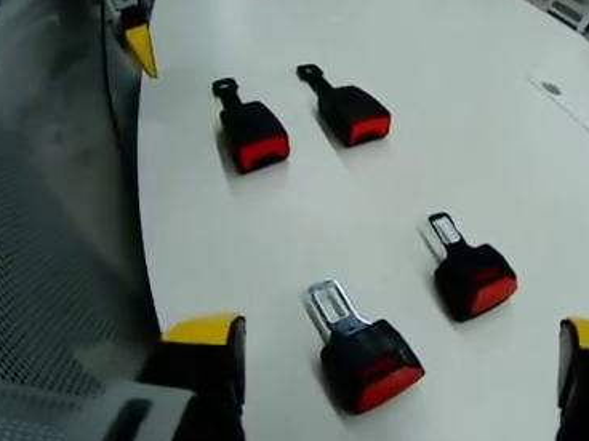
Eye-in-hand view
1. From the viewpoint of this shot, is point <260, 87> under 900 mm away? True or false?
True
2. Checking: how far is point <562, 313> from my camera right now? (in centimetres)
It's 20.6 cm away.
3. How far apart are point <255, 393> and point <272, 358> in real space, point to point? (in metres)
Around 0.027 m, point to point.
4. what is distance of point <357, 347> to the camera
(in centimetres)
The camera is 18.6 cm from point <357, 347>.
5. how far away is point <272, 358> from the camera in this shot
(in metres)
Approximately 0.205 m.
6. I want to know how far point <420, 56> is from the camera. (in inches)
Its depth is about 17.2 in.
